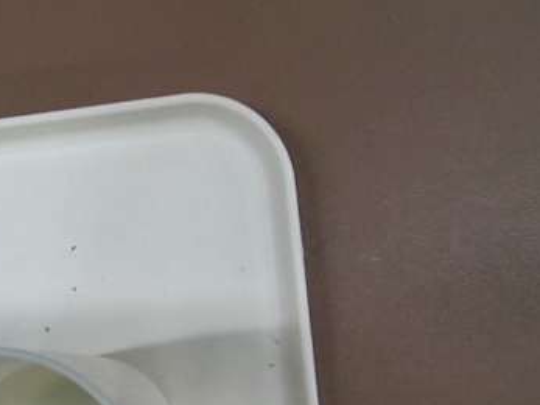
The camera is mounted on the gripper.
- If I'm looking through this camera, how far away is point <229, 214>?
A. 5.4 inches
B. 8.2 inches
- B. 8.2 inches
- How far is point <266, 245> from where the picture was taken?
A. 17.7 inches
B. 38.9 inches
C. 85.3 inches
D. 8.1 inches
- D. 8.1 inches
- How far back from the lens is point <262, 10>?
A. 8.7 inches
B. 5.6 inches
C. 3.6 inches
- A. 8.7 inches
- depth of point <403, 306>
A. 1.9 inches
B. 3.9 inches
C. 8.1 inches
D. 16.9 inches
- C. 8.1 inches
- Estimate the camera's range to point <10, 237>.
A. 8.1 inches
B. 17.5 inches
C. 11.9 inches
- A. 8.1 inches
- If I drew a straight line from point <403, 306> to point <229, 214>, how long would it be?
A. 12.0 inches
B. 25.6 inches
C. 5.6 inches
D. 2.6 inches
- D. 2.6 inches
